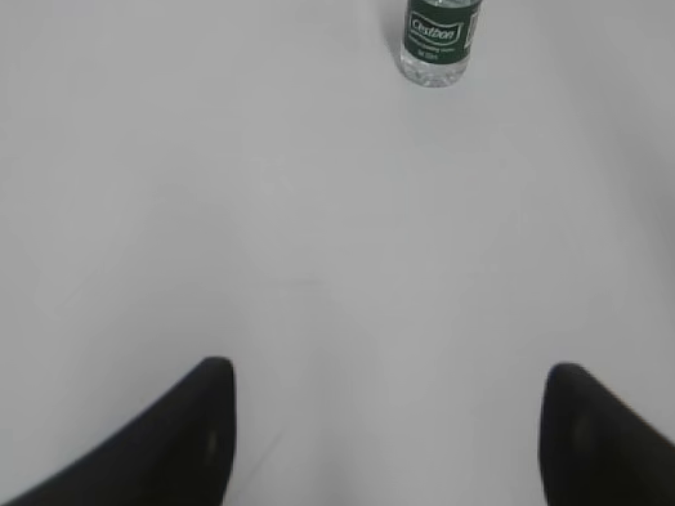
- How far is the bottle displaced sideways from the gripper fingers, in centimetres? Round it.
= right: 4
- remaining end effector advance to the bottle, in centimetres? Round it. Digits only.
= 39
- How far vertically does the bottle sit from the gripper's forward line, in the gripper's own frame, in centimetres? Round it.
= up: 5
